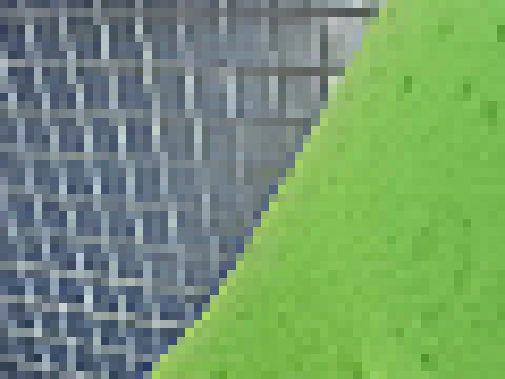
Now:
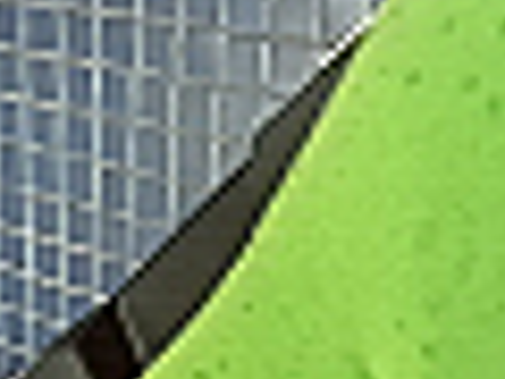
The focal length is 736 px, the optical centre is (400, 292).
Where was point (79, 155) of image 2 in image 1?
[114, 198]
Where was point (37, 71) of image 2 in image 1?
[61, 126]
